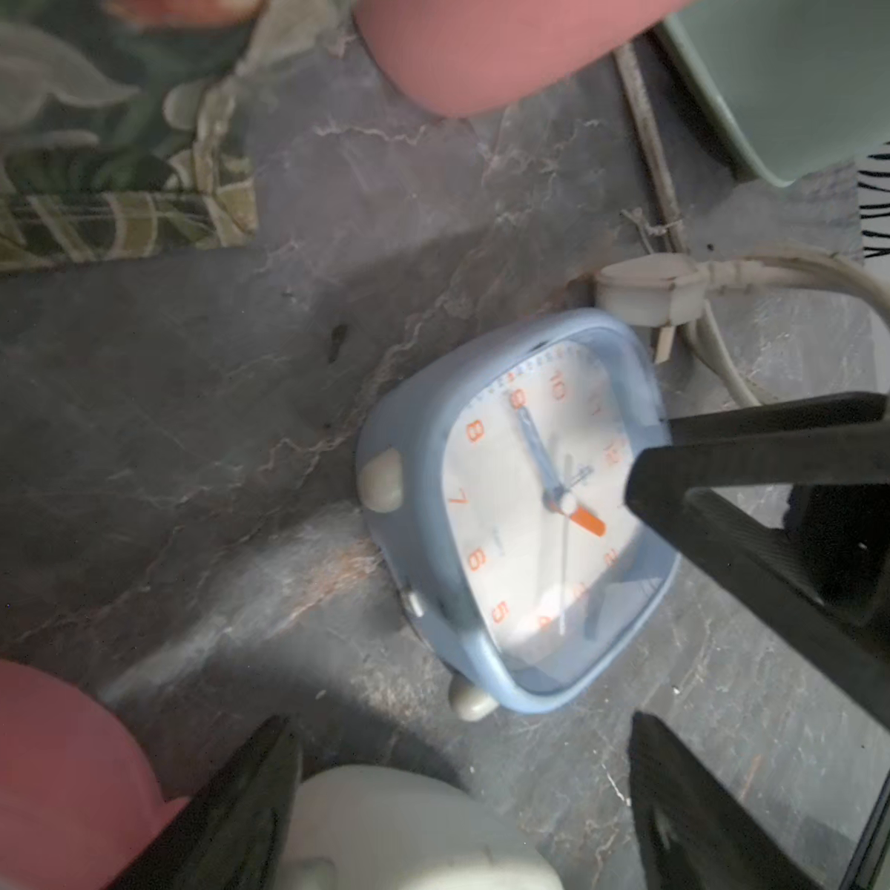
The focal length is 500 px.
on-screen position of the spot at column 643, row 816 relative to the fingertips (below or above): below
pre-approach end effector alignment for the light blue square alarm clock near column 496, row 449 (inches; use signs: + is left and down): (-0.3, -1.2)
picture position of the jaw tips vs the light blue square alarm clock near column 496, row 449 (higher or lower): lower
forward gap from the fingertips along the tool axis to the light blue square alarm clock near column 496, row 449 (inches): 2.1
